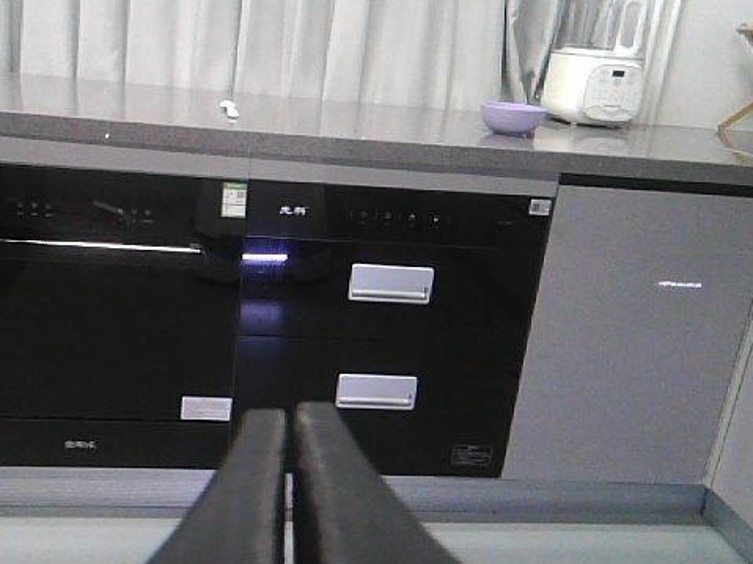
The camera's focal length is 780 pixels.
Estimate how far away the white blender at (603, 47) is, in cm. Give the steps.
Physical size ≈ 23.0 cm
Opposite edges: (554, 40), (643, 53)
Size in the image = √((643 − 554)² + (53 − 40)²) = 90 px
Distance from the camera = focal length × physical size / size in the image = 780 × 23.0 / 90 = 199.3 cm
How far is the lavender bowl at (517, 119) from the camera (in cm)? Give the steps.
Physical size ≈ 11.7 cm
Opposite edges: (482, 116), (541, 122)
Size in the image = √((541 − 482)² + (122 − 116)²) = 59 px
Distance from the camera = focal length × physical size / size in the image = 780 × 11.7 / 59 = 154.7 cm
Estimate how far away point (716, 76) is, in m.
2.070
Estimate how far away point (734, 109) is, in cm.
210.3
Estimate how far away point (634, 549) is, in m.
1.715
